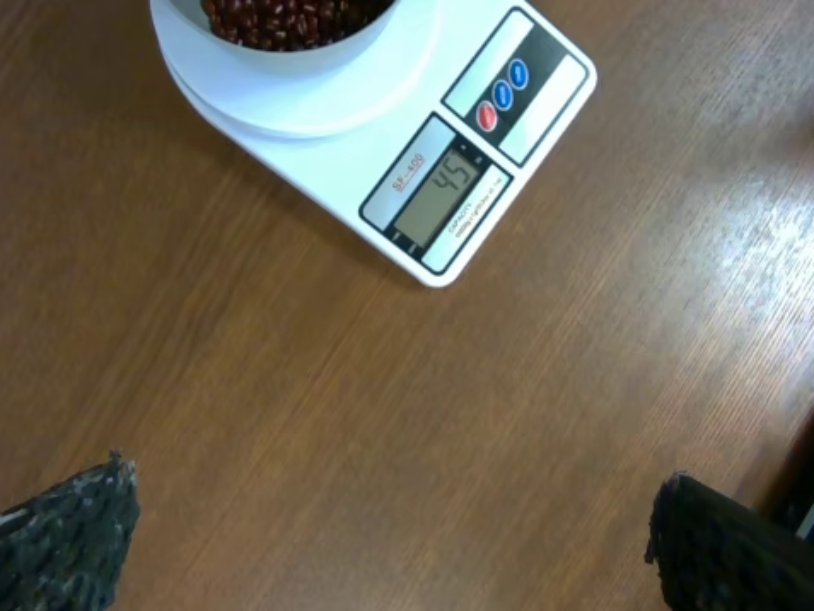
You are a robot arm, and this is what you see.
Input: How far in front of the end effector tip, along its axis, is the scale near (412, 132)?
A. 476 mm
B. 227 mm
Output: B
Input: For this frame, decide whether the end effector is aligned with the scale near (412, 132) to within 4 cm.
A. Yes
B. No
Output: A
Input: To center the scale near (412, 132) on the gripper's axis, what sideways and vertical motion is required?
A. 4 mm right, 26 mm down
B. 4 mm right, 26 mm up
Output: B
